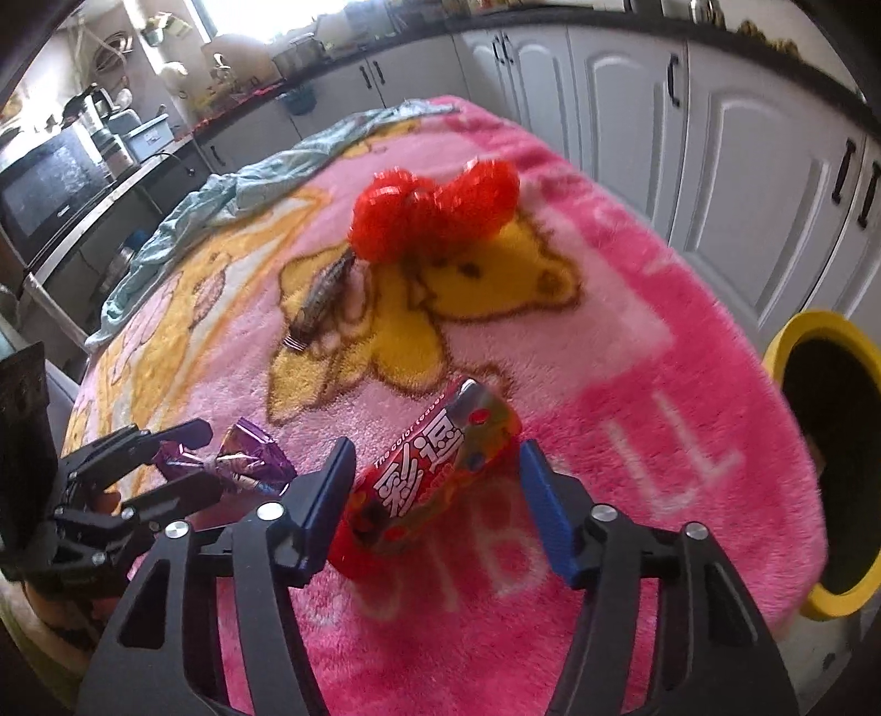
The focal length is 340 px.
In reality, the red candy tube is 3.1 cm wide.
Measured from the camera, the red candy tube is 11.5 cm away.
